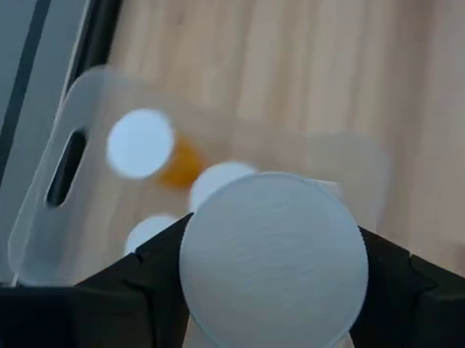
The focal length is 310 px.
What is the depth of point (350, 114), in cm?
24.9
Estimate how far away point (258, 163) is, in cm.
25.6
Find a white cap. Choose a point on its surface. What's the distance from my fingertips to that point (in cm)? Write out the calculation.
Where the fingertips would meet: at (267, 231), depth ≈ 11.0 cm
White cap: at (273, 256), depth ≈ 7.0 cm
Forward = object depth − fingertip depth = 7.0 − 11.0 = -4.0 cm
Right of the fingertips ≈ -0.2 cm
Down from the fingertips ≈ -0.1 cm
Total distance = √(forward² + right² + down²) = √((-4.0)² + (-0.2)² + (-0.1)²) = 4.0 cm
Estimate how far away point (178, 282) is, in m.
0.076
